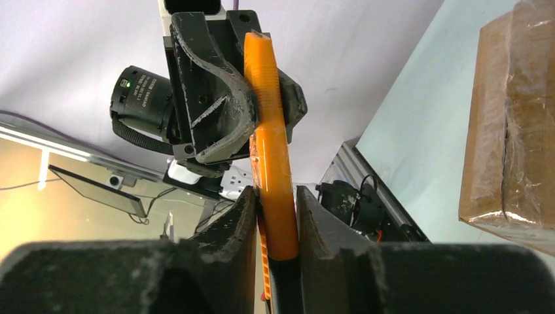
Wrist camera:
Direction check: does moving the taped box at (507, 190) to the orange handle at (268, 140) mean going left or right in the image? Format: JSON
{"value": "left"}
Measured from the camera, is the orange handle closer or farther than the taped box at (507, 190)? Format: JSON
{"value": "closer"}
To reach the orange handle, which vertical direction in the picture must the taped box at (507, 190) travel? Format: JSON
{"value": "up"}
